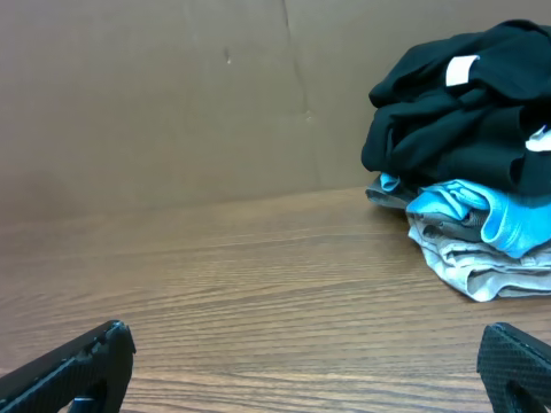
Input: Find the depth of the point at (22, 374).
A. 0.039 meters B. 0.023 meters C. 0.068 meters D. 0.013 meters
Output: C. 0.068 meters
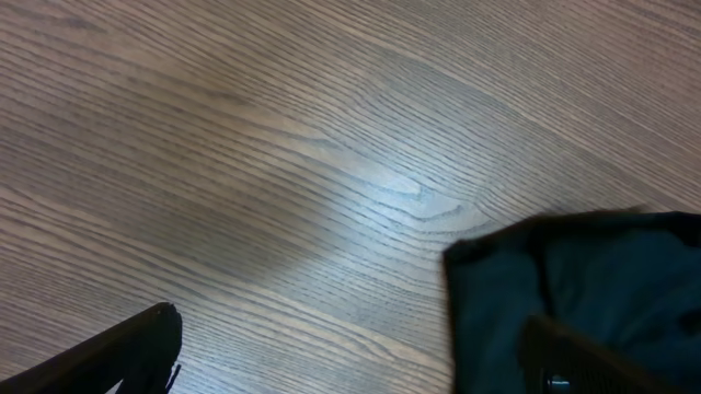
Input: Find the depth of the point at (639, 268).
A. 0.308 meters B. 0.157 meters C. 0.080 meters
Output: A. 0.308 meters
